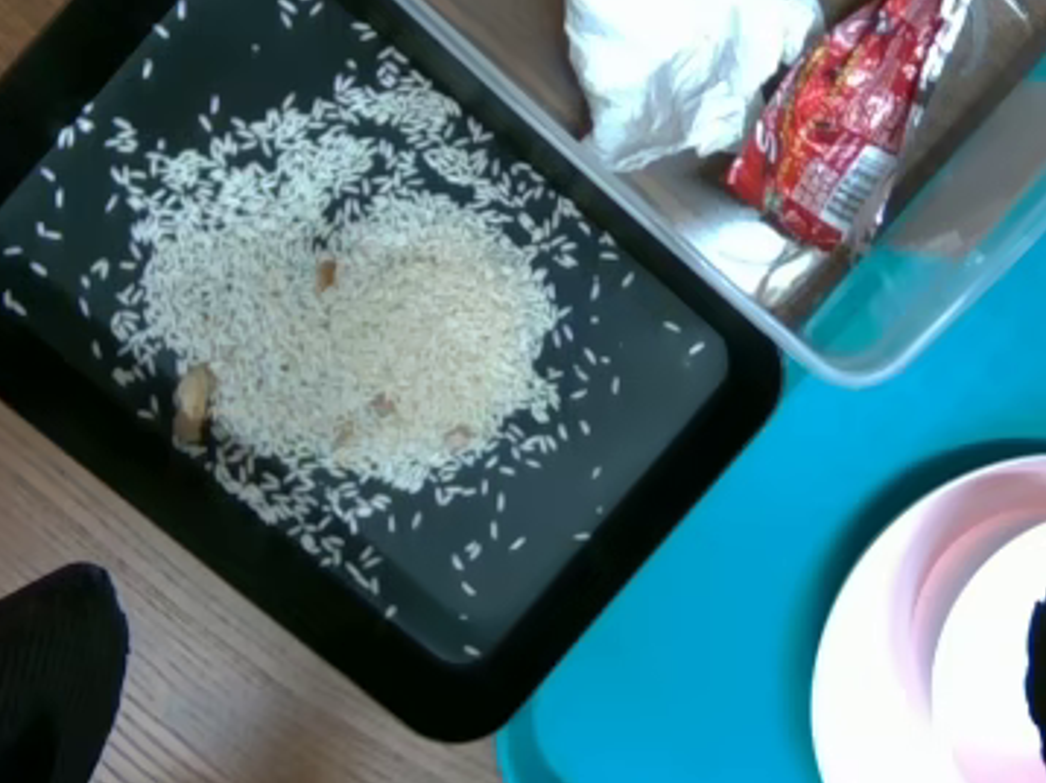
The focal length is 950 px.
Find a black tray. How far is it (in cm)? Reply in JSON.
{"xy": [451, 661], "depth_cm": 36.5}
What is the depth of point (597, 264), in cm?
36.2
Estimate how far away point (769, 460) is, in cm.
36.8
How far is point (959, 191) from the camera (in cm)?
32.8
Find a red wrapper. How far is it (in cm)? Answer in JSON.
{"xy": [822, 153], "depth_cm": 32.4}
